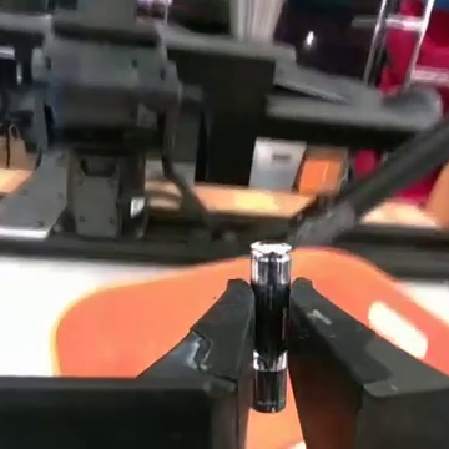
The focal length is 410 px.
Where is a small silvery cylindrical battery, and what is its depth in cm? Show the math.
Location: (270, 253)
Opposite edges: (271, 243), (271, 412)
Apparent span = 412 - 243 = 169 px
Actual span ≈ 4.3 cm
Distance = focal length × actual span / apparent span = 410 × 4.3 / 169 = 10.4 cm
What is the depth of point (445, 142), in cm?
26.5
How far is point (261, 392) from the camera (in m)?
0.099
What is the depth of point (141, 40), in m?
0.238
